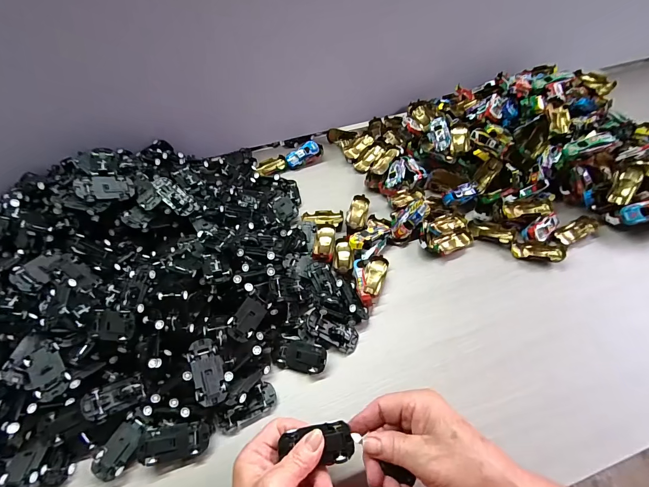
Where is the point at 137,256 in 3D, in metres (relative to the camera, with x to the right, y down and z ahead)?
(-0.254, 0.017, 0.452)

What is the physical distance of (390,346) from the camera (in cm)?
40.0

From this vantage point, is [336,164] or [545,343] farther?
[336,164]

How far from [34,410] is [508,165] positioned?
670mm

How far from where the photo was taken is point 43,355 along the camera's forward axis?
0.345m

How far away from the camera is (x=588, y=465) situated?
0.310 m

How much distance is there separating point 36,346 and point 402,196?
51.0 centimetres

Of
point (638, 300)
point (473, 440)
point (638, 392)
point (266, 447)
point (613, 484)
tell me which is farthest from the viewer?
point (613, 484)

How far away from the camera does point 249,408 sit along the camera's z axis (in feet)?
1.164

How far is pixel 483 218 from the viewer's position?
1.580 ft

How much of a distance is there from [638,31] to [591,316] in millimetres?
842

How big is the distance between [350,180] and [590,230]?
0.356 meters

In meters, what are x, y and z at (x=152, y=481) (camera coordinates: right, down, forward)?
(-0.167, 0.231, 0.324)

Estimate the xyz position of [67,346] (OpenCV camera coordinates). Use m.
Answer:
(-0.274, 0.110, 0.355)

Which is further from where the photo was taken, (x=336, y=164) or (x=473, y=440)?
(x=336, y=164)

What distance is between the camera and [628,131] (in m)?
0.566

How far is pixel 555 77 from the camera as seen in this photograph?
1.713ft

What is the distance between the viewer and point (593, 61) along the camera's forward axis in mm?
891

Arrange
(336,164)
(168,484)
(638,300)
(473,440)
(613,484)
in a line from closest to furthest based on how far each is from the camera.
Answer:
(473,440)
(168,484)
(638,300)
(336,164)
(613,484)

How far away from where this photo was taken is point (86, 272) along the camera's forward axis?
0.410m

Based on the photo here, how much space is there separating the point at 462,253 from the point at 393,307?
13.1cm

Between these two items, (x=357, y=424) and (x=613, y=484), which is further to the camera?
(x=613, y=484)

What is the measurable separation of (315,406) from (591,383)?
12.16 inches
